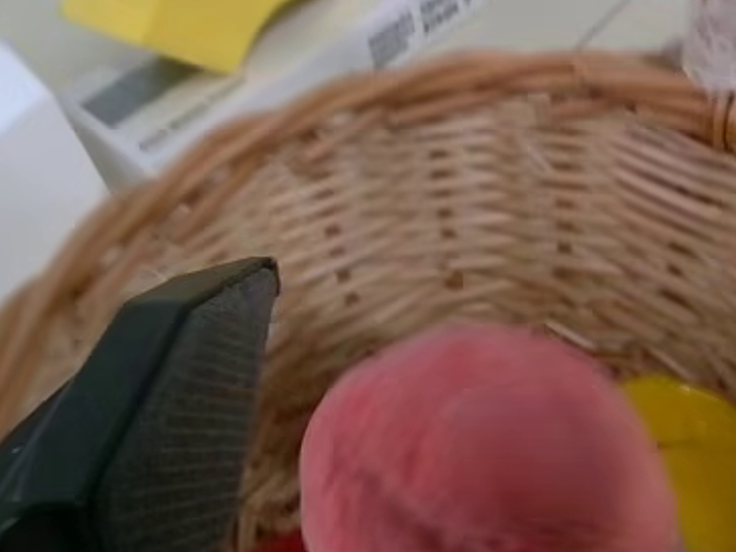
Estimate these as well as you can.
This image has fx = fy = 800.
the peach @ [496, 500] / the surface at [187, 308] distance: 0.069 m
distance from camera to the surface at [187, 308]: 0.081 m
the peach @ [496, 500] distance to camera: 0.128 m
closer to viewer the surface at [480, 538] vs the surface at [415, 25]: the surface at [480, 538]
